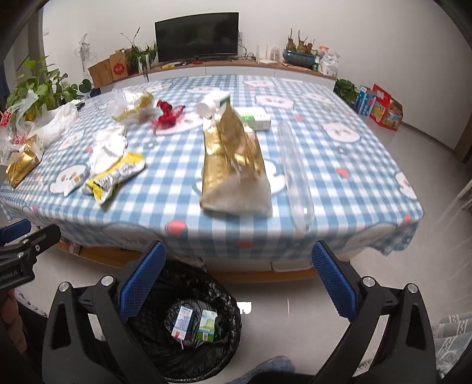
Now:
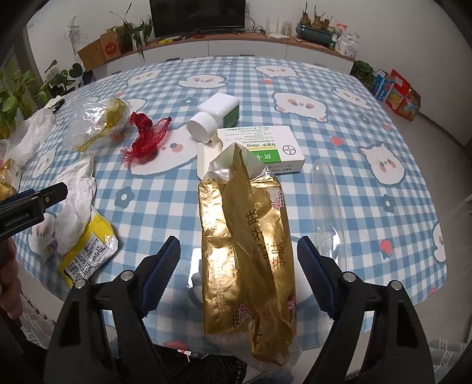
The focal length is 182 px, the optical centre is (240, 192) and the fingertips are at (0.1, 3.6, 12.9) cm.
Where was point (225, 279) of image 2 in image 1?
[219, 170]
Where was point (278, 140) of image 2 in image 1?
[254, 113]
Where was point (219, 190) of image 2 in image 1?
[217, 129]
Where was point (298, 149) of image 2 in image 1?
[267, 116]
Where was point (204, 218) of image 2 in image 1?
[207, 145]
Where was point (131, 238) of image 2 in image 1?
[154, 163]
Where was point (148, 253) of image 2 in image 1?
[166, 168]
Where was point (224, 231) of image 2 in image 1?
[220, 149]
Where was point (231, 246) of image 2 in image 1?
[224, 156]
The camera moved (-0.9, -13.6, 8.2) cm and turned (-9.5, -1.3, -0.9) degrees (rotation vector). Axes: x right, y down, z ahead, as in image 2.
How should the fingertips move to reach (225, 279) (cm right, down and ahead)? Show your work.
Match in image 1: (219, 170)
Lens distortion: small
Without the rotation = (219, 170) rotated by (9.5, 1.3, 0.9) degrees = (223, 138)
Disparity in y = 138 - 279 = -141 px
Pixels from centre = 138 - 192 = -54 px
Depth = (focal length × move down - pixels from centre × move ahead) / disparity = (182 × (-13.6) - (-54) × 8.2) / (-141) = (-2475.2 - (-442.8)) / (-141) = -2032.4 / (-141) = 14.4 cm
Right of the camera ≈ -1.3 cm
Down from the camera ≈ 7.4 cm
From the fingertips = (right, down, depth) - fingertips = (-1.3, 7.4, 14.4) - (0.1, 3.6, 12.9) = (-1.4, 3.8, 1.5) cm
Between the fingers? no
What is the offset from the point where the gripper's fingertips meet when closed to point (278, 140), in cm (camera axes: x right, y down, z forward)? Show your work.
Match in image 1: (254, 113)
Lens distortion: too large to triangulate
Depth ≈ 20.1 cm
Right of the camera ≈ 4.3 cm
Down from the camera ≈ -6.0 cm
From the fingertips = (right, down, depth) - fingertips = (4.3, -6.0, 20.1) - (0.1, 3.6, 12.9) = (4.2, -9.6, 7.2) cm
Between the fingers? no
